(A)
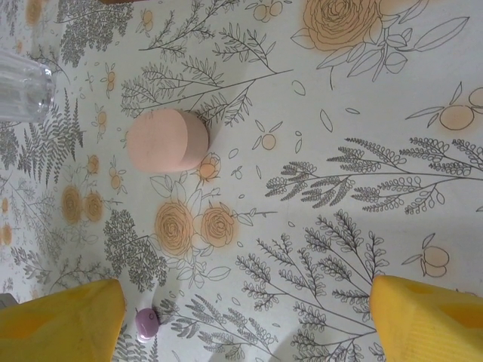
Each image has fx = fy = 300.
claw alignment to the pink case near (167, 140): 5 centimetres left, 2 centimetres up
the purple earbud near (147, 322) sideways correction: 7 centimetres left
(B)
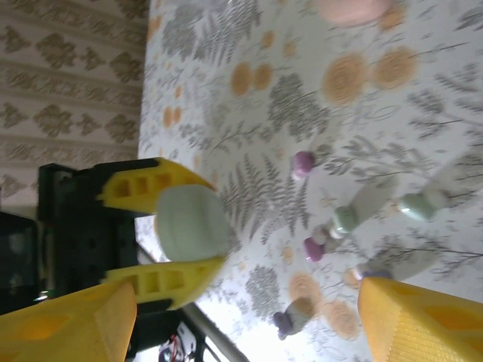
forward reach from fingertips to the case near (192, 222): 6 centimetres
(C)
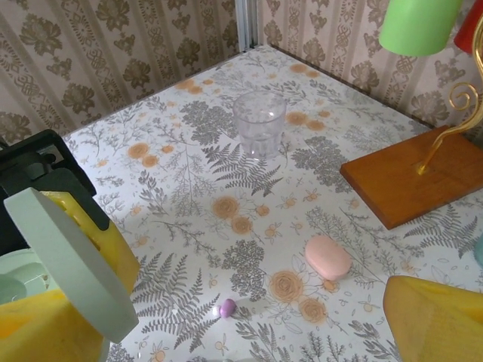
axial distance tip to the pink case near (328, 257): 22 centimetres
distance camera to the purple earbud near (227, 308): 34 centimetres
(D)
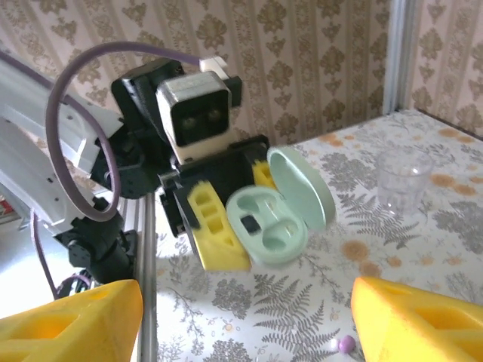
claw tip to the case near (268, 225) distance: 8 centimetres
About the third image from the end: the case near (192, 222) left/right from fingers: 3 centimetres left
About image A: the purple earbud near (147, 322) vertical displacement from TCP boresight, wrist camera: 12 centimetres down
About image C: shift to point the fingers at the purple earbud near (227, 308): 2 centimetres left, 21 centimetres down
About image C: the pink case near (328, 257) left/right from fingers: 10 centimetres right
